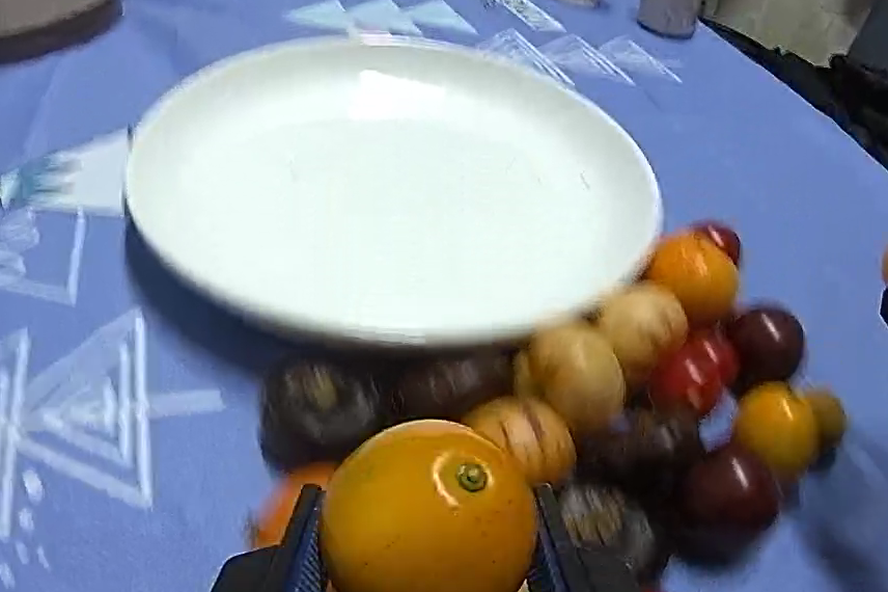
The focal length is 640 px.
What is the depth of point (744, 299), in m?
0.300
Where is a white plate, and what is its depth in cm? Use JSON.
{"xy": [370, 188], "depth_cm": 31.2}
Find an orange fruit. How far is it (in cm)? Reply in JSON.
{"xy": [427, 516], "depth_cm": 9.6}
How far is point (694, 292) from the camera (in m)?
0.252
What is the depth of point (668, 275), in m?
0.256
